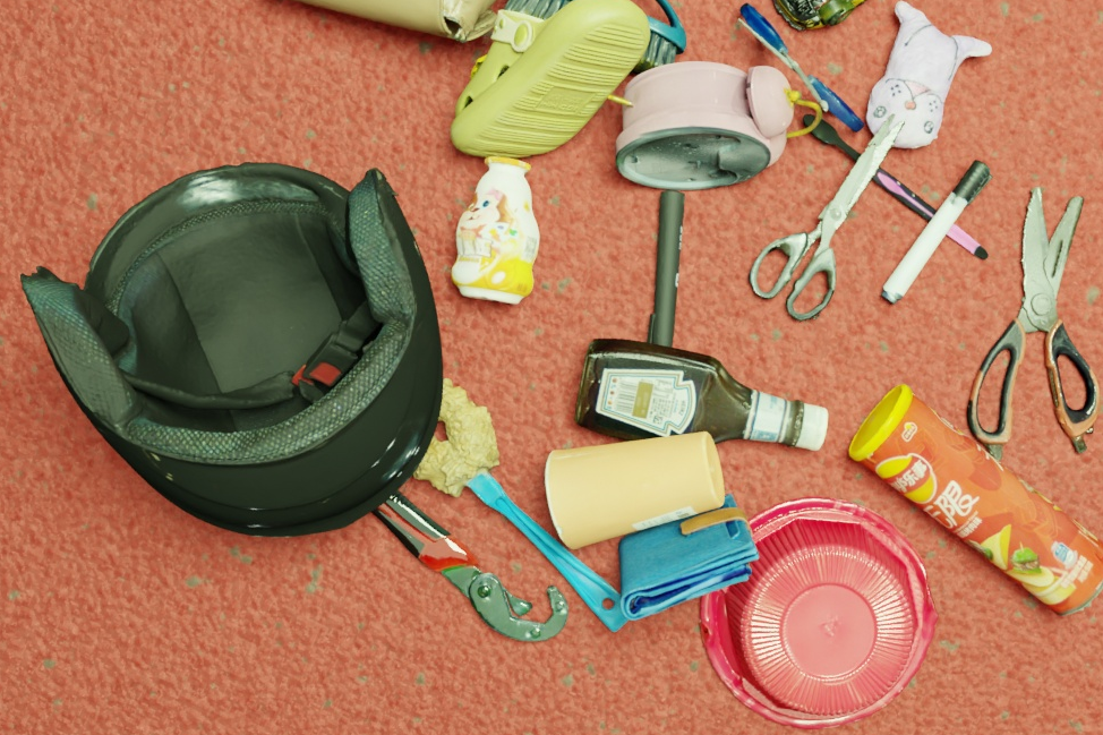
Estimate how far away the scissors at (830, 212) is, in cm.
82.0
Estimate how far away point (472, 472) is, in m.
0.803
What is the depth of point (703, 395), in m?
0.797
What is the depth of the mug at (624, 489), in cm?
79.4
